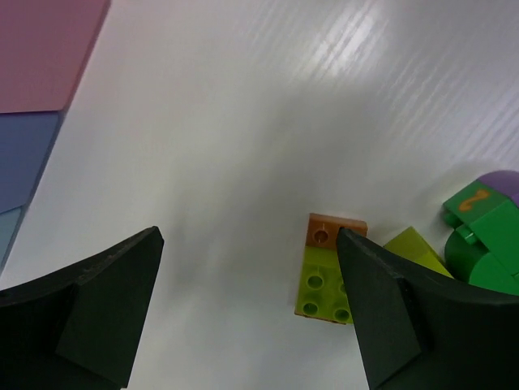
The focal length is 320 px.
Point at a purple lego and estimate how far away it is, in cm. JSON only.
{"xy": [503, 182], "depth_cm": 15.1}
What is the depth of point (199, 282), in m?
0.21
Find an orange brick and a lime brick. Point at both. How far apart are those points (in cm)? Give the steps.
Orange brick: pixel (323, 227), depth: about 17.1 cm
Lime brick: pixel (321, 296), depth: about 16.1 cm
Gap in the image plane: about 3.5 cm
Depth gap = 17.1 - 16.1 = 1.0 cm
Total distance = sqrt(gap in the image plane^2 + depth gap^2) = sqrt(3.5^2 + 1.0^2) = 3.6 cm
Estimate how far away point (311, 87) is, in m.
0.16
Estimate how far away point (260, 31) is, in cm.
15.7
